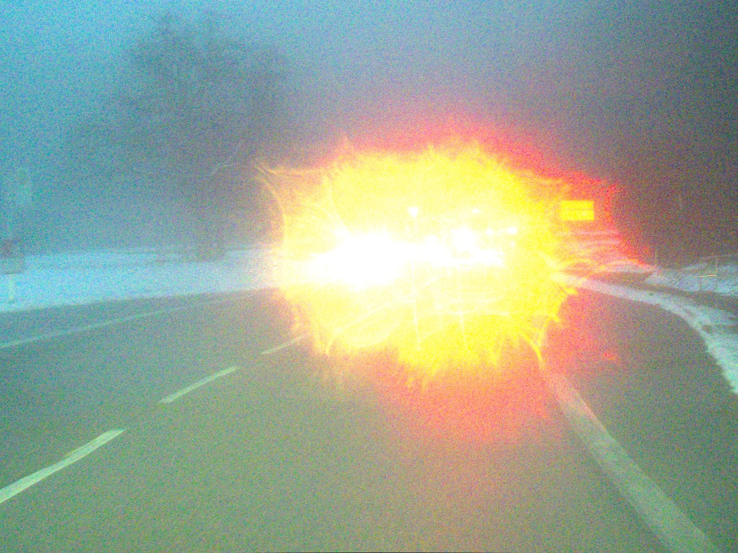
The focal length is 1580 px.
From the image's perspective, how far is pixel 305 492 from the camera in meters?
9.42

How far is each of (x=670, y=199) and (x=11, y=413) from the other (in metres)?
58.1

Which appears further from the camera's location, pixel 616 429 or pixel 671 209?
pixel 671 209

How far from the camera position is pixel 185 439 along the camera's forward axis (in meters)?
11.5

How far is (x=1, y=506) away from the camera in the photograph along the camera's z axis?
8594 millimetres

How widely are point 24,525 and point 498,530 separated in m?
2.48

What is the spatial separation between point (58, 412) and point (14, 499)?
14.7 ft

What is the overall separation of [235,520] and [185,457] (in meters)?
2.40

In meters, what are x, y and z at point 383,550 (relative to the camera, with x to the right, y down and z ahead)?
(0.07, 1.34, 7.81)

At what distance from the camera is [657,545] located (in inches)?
320

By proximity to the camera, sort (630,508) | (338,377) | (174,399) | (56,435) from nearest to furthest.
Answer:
(630,508) → (56,435) → (174,399) → (338,377)

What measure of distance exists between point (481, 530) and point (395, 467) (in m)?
2.22

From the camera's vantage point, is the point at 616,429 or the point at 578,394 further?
the point at 578,394

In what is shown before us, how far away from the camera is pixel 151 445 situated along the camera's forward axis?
11.0 meters

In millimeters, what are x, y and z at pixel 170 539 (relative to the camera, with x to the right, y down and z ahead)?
(-985, 1302, 7861)

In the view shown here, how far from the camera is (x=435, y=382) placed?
17.1 metres

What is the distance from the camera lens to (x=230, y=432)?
12.1 meters

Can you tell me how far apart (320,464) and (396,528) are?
2285 millimetres

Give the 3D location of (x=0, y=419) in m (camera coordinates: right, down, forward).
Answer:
(-2.99, 1.15, 12.82)

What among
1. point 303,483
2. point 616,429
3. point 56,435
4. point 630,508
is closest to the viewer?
point 630,508

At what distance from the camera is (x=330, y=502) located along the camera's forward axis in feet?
29.3

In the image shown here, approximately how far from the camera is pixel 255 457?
35.5 ft

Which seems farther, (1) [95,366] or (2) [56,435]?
(1) [95,366]
